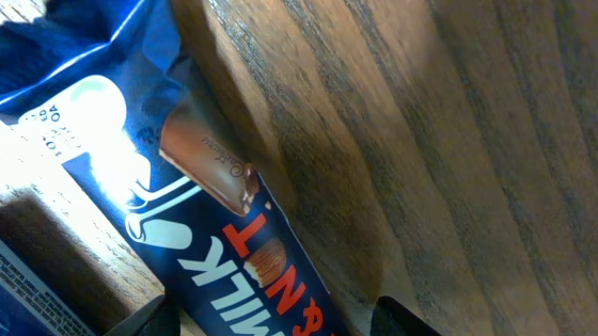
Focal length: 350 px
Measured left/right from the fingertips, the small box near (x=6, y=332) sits 54mm left.
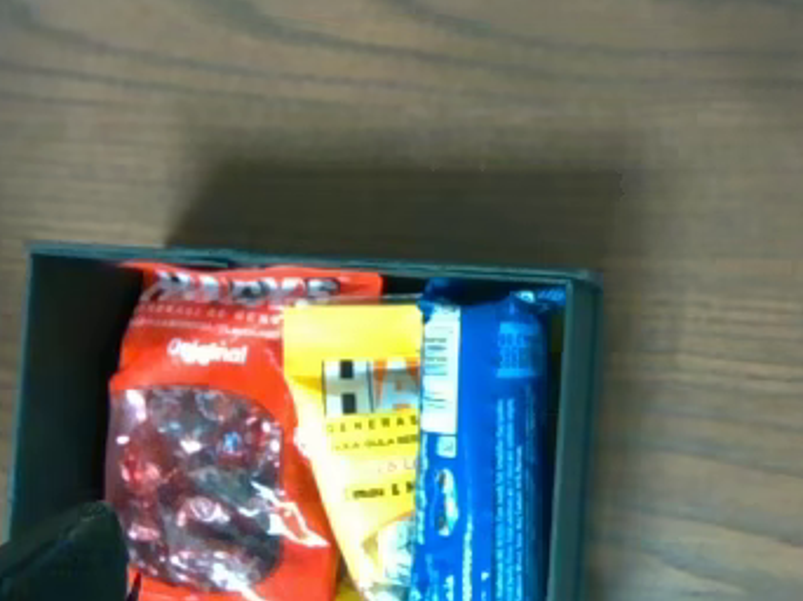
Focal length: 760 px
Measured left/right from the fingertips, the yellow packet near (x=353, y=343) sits 49mm left.
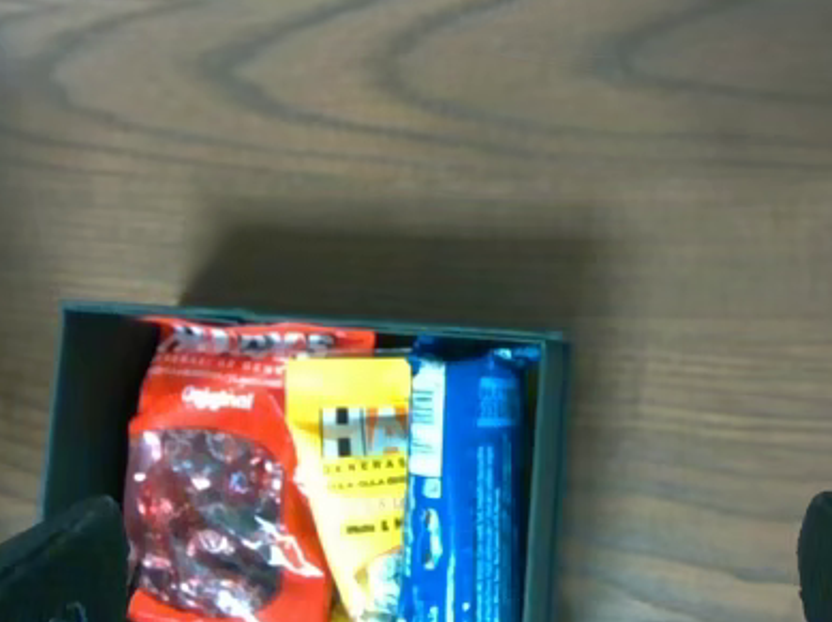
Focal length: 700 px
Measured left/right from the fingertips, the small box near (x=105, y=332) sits 149mm left.
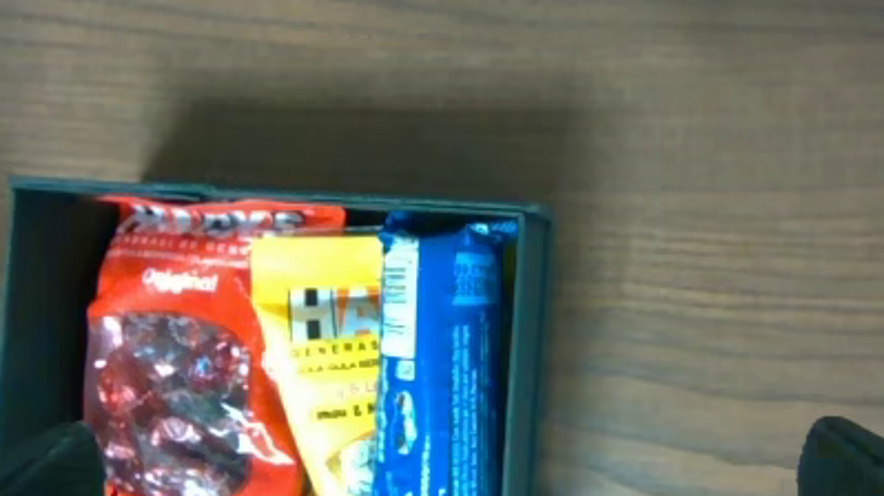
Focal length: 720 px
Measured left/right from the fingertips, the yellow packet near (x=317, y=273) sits 49mm left.
